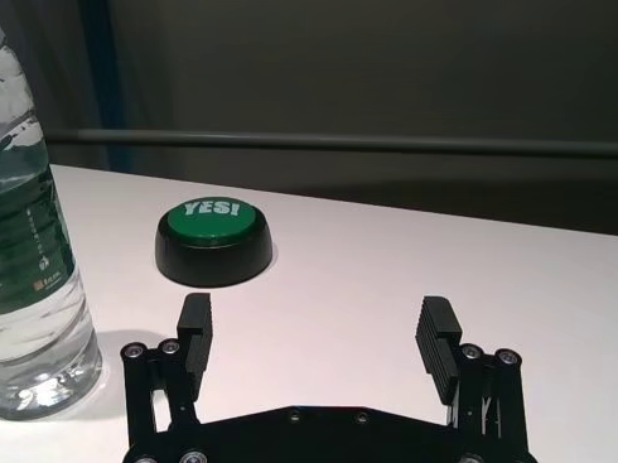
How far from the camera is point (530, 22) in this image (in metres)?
0.778

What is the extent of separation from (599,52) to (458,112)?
217 mm

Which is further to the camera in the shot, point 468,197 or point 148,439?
point 468,197

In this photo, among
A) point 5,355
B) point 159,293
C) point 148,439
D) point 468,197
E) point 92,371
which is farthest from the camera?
point 468,197

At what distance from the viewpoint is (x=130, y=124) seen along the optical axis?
964mm

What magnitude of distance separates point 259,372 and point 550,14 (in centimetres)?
75.0

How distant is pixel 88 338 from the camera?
250mm

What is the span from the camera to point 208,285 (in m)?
0.342

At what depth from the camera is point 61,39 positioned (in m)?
0.879

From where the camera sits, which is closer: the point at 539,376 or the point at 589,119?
the point at 539,376

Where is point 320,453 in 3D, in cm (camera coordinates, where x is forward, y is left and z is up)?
(10.1, -0.2, -4.6)

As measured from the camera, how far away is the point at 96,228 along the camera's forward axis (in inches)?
16.11

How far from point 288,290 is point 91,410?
5.75 inches

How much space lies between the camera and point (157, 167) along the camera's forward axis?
0.994 m

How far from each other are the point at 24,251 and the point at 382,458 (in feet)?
0.554

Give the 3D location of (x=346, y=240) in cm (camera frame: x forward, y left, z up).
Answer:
(40.7, -3.0, -0.7)

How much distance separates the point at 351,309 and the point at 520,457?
0.220m

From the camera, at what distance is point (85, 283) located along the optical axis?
0.341m

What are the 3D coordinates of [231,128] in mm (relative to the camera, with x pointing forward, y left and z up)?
(933, 146, 194)

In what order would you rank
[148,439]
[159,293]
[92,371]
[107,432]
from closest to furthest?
[148,439]
[107,432]
[92,371]
[159,293]

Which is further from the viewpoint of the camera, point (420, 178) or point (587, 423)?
point (420, 178)

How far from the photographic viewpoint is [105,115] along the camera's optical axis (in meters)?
0.967

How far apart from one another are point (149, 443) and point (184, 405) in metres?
0.023
